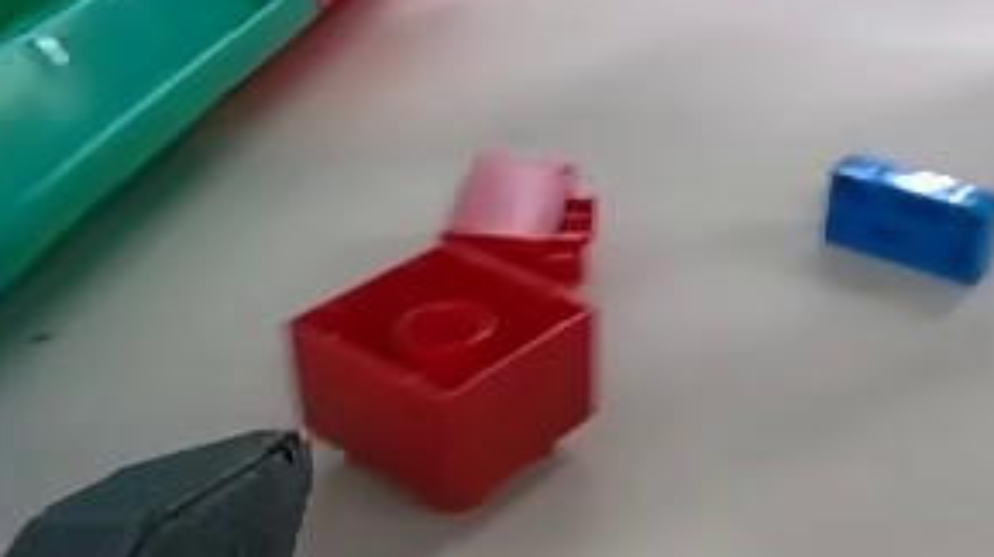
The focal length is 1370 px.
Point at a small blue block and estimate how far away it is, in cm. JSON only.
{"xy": [923, 221], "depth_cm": 25.6}
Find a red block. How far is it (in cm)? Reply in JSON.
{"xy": [448, 369], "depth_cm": 19.5}
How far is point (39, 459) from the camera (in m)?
0.205
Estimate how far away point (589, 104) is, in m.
0.318
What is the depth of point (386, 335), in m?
0.207
